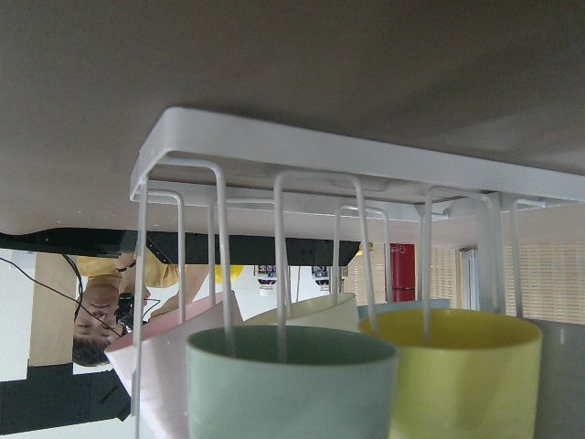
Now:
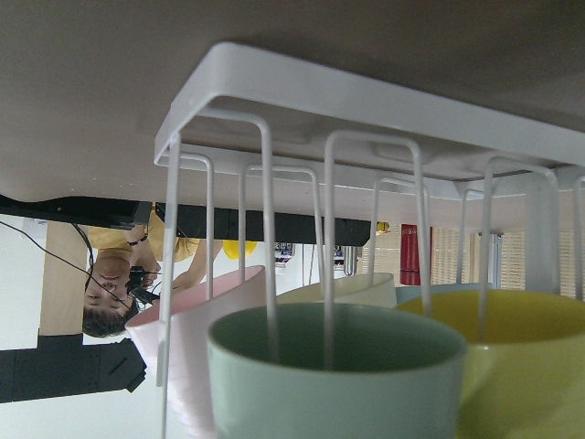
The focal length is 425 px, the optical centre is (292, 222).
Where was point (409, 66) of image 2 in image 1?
[335, 119]
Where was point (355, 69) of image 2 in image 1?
[291, 122]
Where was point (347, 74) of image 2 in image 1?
[285, 126]
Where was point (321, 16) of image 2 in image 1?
[250, 88]
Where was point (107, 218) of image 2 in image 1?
[93, 247]
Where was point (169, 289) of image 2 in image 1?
[141, 316]
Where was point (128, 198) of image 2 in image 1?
[114, 227]
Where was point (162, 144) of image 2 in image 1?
[135, 184]
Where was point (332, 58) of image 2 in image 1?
[269, 115]
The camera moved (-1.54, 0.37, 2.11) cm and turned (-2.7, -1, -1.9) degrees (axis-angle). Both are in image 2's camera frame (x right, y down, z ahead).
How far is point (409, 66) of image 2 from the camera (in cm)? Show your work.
Match in image 1: (335, 119)
Lens distortion: small
Corrected for the turn = (335, 119) rotated by (2.7, 1, 1.9) degrees = (347, 99)
Parallax in x = 347 − 409 = -62 px
Pixels from centre = 347 − 292 = 55 px
Depth = (focal length × move right − pixels from centre × move ahead) ÷ parallax = (425 × (-1.54) − 55 × 2.11) ÷ (-62) = (-654.5 − 116.05) ÷ (-62) = -770.55 ÷ (-62) = 12.4 cm
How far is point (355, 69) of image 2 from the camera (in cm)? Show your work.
Match in image 1: (291, 122)
Lens distortion: small
Corrected for the turn = (291, 122) rotated by (2.7, 1, 1.9) degrees = (302, 101)
Parallax in x = 302 − 355 = -53 px
Pixels from centre = 302 − 292 = 10 px
Depth = (focal length × move right − pixels from centre × move ahead) ÷ parallax = (425 × (-1.54) − 10 × 2.11) ÷ (-53) = (-654.5 − 21.1) ÷ (-53) = -675.6 ÷ (-53) = 12.7 cm
